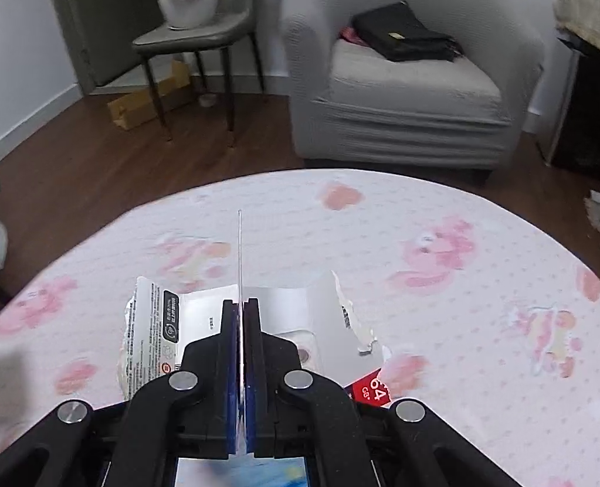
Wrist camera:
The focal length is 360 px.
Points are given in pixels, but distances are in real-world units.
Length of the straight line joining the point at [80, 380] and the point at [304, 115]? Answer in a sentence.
The point at [80, 380] and the point at [304, 115] sit about 34.6 inches from each other.
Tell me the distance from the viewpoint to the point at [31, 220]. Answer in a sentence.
In camera coordinates, the point at [31, 220] has a depth of 41.4 inches.
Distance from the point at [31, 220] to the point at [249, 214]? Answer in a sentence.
distance from the point at [249, 214] to the point at [31, 220] is roughly 48.2 inches
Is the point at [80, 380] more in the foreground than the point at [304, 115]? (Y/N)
Y
